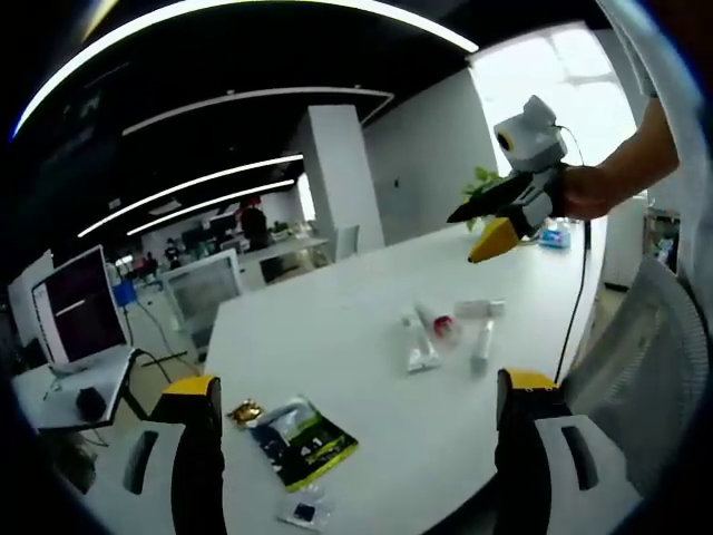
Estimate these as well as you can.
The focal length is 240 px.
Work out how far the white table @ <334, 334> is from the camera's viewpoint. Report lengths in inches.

21.7 inches

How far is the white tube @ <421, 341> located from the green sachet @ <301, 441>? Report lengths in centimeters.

29.3 centimeters

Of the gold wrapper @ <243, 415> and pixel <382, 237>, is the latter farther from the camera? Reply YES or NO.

YES

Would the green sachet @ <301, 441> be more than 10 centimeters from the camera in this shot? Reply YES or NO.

YES

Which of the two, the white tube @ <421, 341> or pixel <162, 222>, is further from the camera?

Pixel <162, 222>

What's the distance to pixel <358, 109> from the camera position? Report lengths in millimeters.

3346 millimeters

